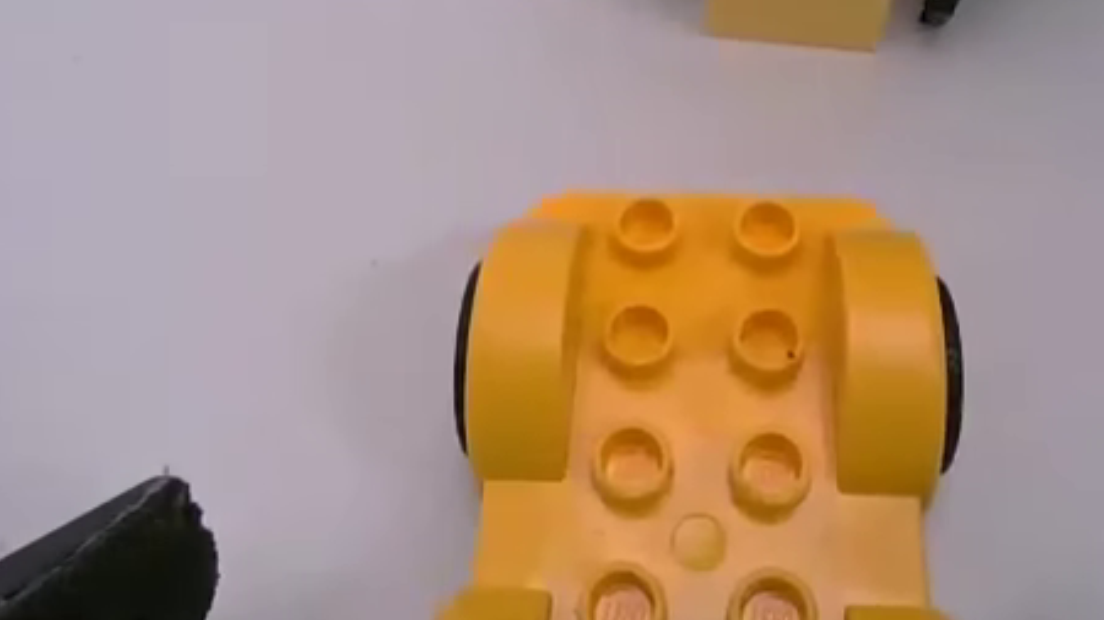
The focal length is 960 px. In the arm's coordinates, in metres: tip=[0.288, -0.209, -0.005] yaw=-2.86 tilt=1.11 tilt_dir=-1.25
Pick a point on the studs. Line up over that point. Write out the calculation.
Studs: at (631, 466)
Spot straight below the gripper: (676, 574)
Error right in the picture ~ -0.005 m
Error up in the picture ~ 0.013 m
Picture right, in the arm's axes = (cos(yaw), sin(yaw)) = (cos(-2.86), sin(-2.86)) = (-0.961, -0.278)
Picture up, in the arm's axes = (-sin(yaw), cos(yaw)) = (0.278, -0.961)
Move = error right * picture right + error up * picture up = -0.005 * (-0.961, -0.278) + 0.013 * (0.278, -0.961) = (0.008, -0.011) m
New position = tip + move = (0.288, -0.209) + (0.008, -0.011) = (0.296, -0.220) m
Length of the move = sqrt(0.008**2 + (-0.011)**2) = 0.014 m
Lined up before the move (within 0.02 m)? 0.014 < 0.02, so yes
